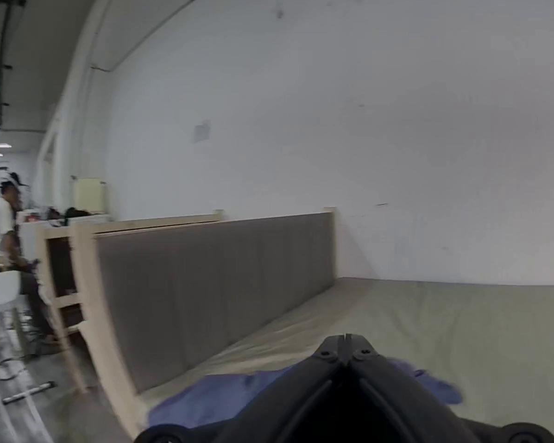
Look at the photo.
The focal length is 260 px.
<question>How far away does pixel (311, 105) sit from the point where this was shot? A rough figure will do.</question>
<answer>144 cm.</answer>
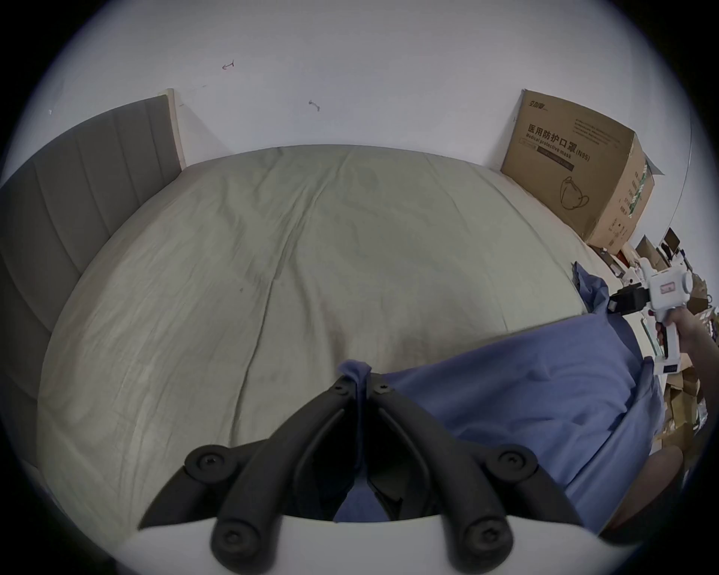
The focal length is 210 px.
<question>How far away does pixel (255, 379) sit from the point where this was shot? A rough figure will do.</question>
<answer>15 cm.</answer>
